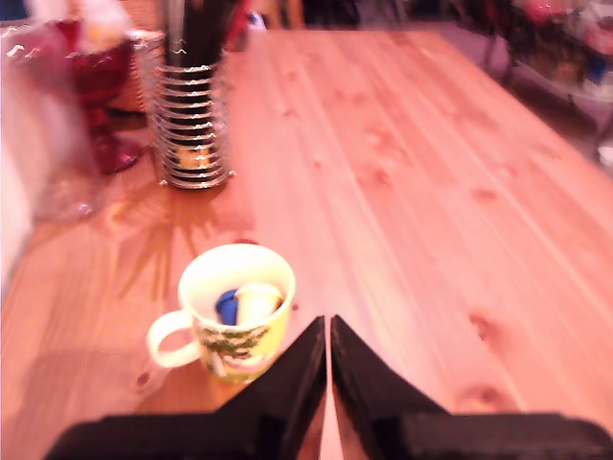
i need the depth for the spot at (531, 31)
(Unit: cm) Its depth is about 244.9 cm.
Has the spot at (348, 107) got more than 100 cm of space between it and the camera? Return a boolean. false
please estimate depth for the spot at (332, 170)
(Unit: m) That's 0.585 m.
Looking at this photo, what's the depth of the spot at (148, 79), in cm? Depth: 45.5 cm.
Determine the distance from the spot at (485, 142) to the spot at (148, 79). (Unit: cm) Around 49.1 cm, point to point.
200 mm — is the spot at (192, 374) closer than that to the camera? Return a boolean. false
